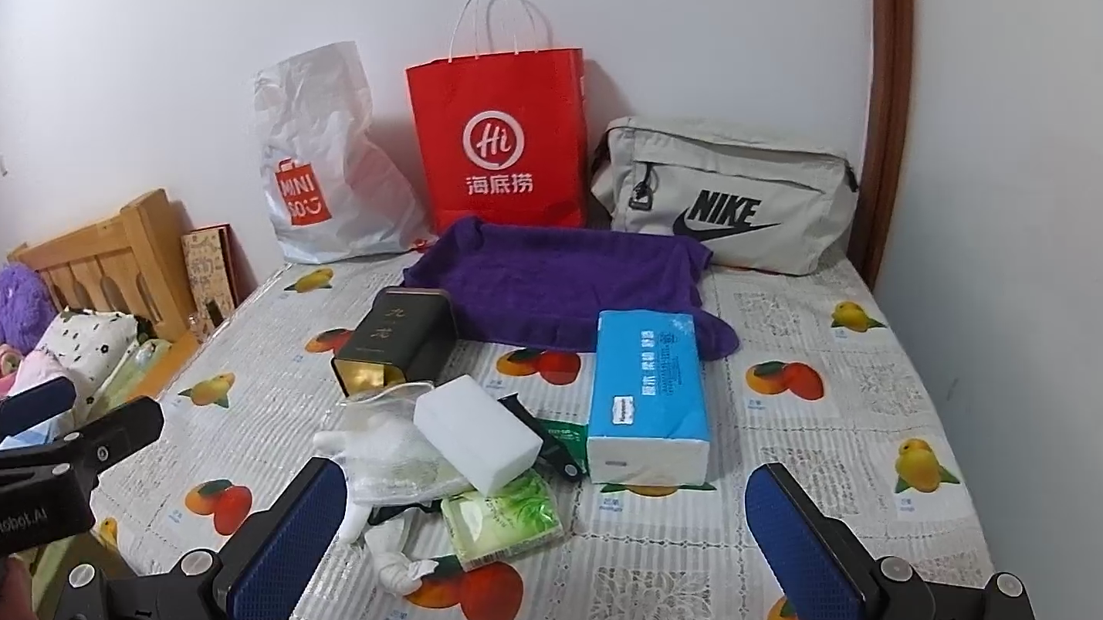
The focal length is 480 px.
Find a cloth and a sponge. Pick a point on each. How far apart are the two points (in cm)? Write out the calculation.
Cloth: at (537, 288), depth ~ 58.1 cm
Sponge: at (473, 431), depth ~ 31.8 cm
Gap in the image plane ~ 12.5 cm
Depth gap = 58.1 - 31.8 = 26.3 cm
Distance = sqrt(gap in the image plane**2 + depth gap**2) = sqrt(12.5**2 + 26.3**2) = 29.1 cm
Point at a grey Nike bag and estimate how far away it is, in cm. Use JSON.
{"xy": [765, 201], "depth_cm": 55.1}
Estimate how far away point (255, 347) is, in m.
0.527
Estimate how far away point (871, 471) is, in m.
0.321
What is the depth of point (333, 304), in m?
0.596
